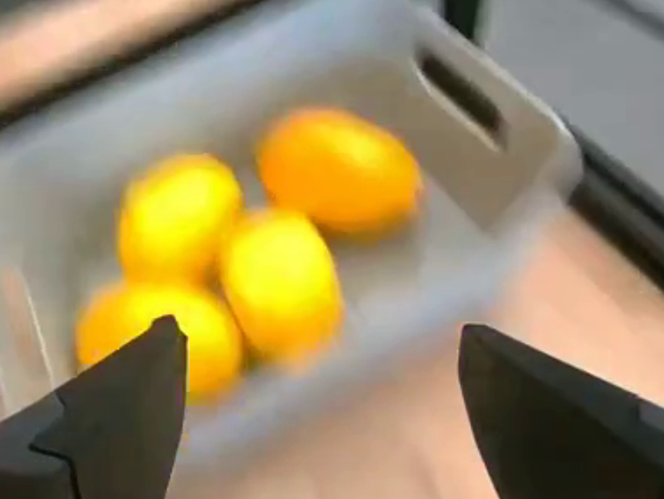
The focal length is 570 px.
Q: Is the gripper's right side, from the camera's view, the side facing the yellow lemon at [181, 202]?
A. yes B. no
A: B
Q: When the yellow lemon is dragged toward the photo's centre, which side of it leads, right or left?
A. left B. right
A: B
